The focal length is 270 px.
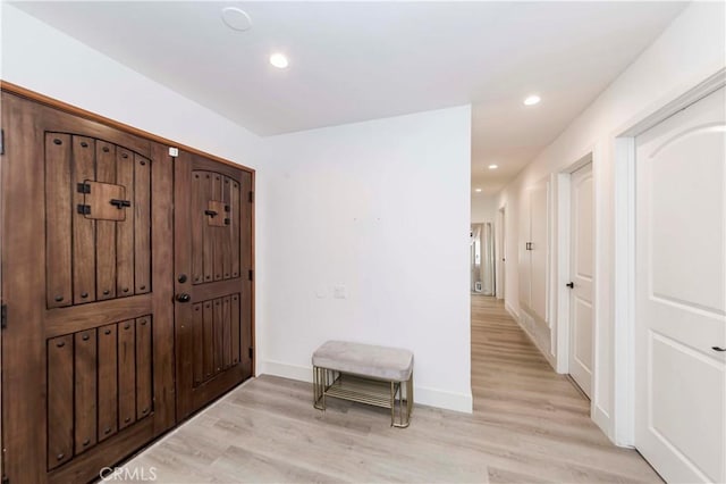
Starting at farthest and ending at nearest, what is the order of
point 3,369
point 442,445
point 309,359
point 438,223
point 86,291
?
point 309,359 > point 438,223 > point 442,445 > point 86,291 > point 3,369

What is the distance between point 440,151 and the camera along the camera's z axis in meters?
2.31

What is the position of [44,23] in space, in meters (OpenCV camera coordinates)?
(-1.68, -1.16, 1.41)

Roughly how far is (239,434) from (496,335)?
3600 millimetres

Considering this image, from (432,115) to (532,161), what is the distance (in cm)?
237

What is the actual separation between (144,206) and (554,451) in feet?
10.8

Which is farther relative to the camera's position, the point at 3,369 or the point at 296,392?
the point at 296,392

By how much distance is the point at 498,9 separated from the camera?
1.31 metres

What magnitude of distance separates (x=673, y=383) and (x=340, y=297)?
2305 millimetres

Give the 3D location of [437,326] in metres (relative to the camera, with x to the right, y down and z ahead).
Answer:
(0.66, 0.75, 2.35)

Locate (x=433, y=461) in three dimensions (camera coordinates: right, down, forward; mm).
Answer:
(463, 1433, 1735)

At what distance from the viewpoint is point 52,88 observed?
4.70 ft

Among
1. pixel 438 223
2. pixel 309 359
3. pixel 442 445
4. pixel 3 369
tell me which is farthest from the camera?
pixel 309 359

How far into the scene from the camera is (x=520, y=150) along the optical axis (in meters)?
3.42

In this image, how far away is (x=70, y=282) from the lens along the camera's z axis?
150cm

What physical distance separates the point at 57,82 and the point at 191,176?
85cm

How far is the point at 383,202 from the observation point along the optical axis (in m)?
2.50

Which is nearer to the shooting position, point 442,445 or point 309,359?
point 442,445

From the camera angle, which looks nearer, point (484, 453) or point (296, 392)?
point (484, 453)

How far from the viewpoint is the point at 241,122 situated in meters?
2.59

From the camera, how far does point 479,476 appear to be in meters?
1.61

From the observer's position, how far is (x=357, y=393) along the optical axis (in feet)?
7.42

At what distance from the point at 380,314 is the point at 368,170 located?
1.37 meters
